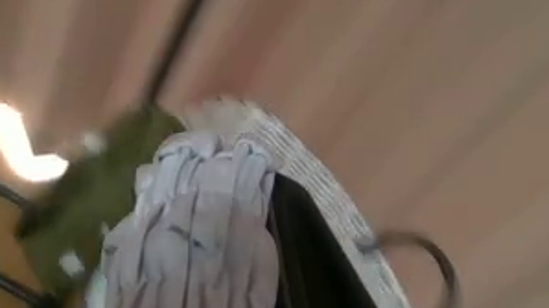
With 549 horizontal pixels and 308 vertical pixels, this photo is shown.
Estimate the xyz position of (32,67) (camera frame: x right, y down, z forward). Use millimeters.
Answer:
(-419, -151, 1011)

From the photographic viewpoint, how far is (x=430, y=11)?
2.850 feet

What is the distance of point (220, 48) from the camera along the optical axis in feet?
3.081

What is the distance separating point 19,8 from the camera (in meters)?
0.928

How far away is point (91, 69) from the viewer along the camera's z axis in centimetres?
99.6

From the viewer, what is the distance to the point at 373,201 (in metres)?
1.123

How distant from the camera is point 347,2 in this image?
34.32 inches

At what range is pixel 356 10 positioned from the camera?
2.876 feet

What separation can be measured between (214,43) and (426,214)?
507 mm

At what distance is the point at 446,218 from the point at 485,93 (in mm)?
280

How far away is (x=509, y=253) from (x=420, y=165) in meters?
0.263

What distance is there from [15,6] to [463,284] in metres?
0.958

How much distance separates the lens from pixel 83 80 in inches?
39.86

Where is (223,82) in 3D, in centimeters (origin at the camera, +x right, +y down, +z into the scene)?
(-8.3, -11.4, 97.6)

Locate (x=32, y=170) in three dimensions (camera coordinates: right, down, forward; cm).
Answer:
(-42.2, 2.8, 100.4)

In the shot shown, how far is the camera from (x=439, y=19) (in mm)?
874

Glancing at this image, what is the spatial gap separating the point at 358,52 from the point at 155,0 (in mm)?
309

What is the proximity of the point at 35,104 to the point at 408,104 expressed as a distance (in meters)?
0.641

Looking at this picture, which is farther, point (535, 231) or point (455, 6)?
point (535, 231)
